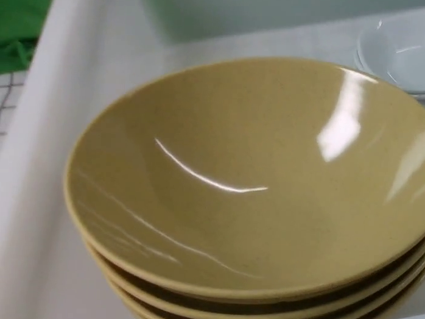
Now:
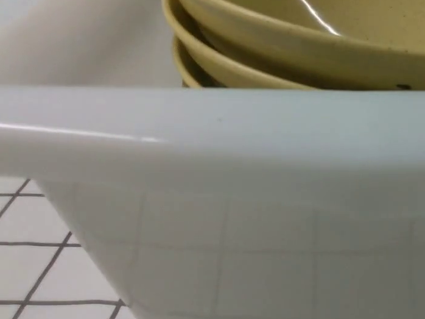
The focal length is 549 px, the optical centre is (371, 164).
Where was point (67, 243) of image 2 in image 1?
out of view
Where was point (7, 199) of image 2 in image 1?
out of view
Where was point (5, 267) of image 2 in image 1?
out of view
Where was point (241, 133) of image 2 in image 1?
out of view
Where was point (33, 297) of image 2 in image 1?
out of view
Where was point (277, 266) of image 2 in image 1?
out of view
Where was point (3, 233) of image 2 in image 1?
out of view
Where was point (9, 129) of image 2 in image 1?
out of view
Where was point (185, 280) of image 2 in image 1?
out of view
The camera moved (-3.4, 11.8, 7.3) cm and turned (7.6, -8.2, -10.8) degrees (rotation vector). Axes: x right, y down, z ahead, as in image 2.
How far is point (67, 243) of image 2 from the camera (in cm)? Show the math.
Same point in image 1: out of view, so can't triangulate
Estimated depth ≈ 31.0 cm
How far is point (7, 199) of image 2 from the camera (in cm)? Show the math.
Same point in image 1: out of view, so can't triangulate
Estimated depth ≈ 33.9 cm
